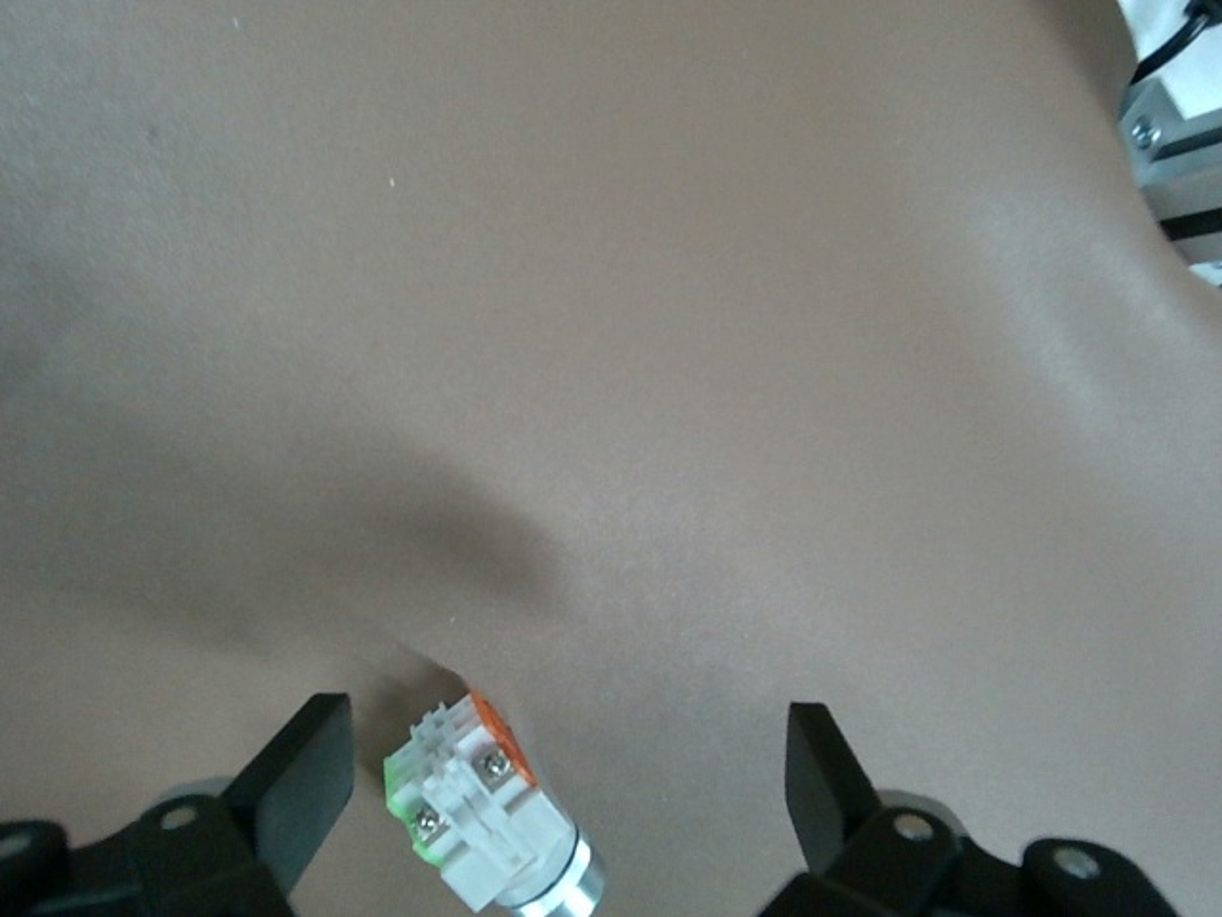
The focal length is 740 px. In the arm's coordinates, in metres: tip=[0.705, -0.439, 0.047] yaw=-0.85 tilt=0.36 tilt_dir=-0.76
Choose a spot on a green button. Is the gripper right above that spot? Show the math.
Green button: pixel (482, 824)
Where the gripper would land: (525, 683)
Gap right in the image ≈ -0.019 m
Gap up in the image ≈ -0.018 m
Image right, in the arm's axes = (cos(yaw), sin(yaw)) = (cos(-0.85), sin(-0.85)) = (0.660, -0.751)
Image up, in the arm's axes = (-sin(yaw), cos(yaw)) = (0.751, 0.660)
Move = gap right × image right + gap up × image up = -0.019 × (0.660, -0.751) + (-0.018) × (0.751, 0.660) = (-0.026, 0.002) m
Target = tip + move = (0.705, -0.439) + (-0.026, 0.002) = (0.679, -0.437) m
Length of the move = √((-0.026)² + 0.002²) = 0.026 m
Lined up (within 0.02 m)? 0.026 ≥ 0.02, so no
